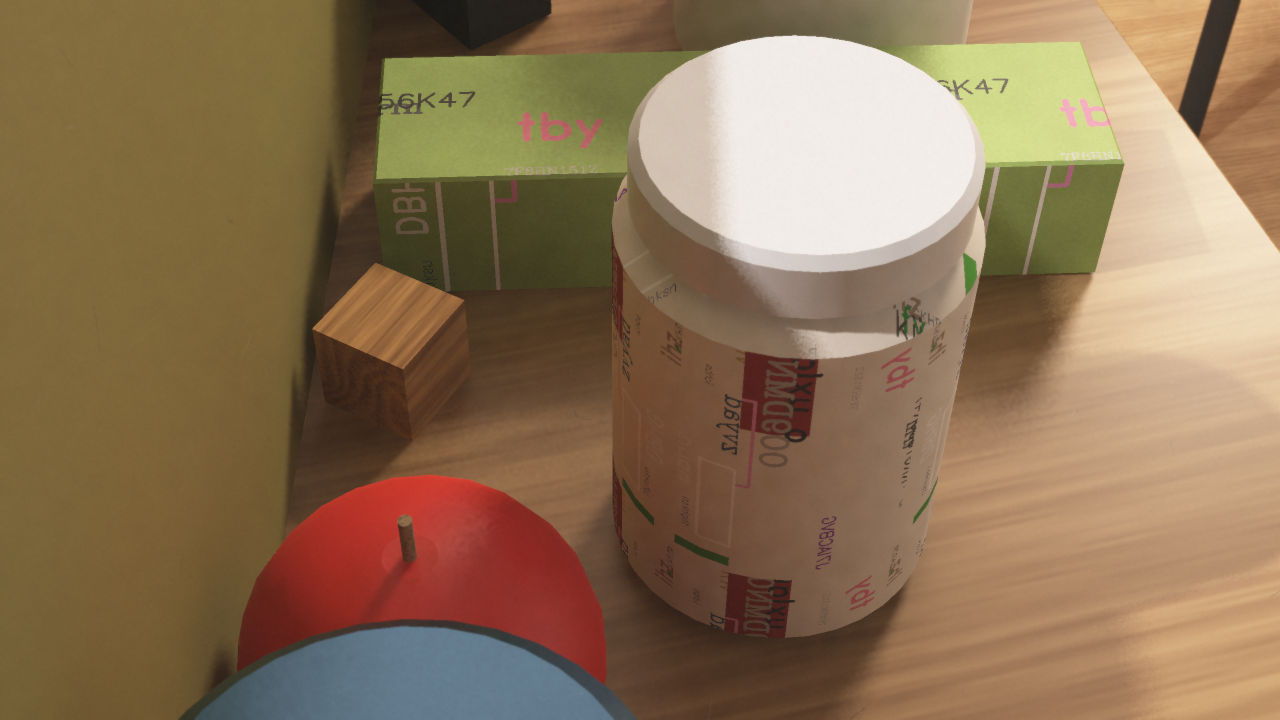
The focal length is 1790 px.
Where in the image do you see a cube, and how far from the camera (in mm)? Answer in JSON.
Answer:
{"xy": [393, 351], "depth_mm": 394}

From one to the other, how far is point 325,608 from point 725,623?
0.093 meters

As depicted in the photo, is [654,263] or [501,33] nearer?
[654,263]

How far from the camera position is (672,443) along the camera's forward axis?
1.097ft

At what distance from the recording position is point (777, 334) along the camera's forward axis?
1.000ft

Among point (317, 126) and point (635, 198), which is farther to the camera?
point (317, 126)

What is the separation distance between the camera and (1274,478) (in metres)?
0.404

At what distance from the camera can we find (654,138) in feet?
1.026

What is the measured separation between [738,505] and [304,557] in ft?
0.265

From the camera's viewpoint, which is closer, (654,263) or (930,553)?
(654,263)

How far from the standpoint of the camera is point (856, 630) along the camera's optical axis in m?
0.375

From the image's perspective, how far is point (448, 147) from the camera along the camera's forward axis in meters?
0.421

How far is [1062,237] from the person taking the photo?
1.436 feet

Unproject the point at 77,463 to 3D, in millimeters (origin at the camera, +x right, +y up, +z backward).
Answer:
(-76, -14, -244)

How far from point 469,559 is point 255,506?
68mm

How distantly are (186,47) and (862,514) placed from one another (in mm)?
149

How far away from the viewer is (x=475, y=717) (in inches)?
9.18

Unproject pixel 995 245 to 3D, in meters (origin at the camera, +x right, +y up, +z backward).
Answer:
(0.087, 0.028, -0.438)
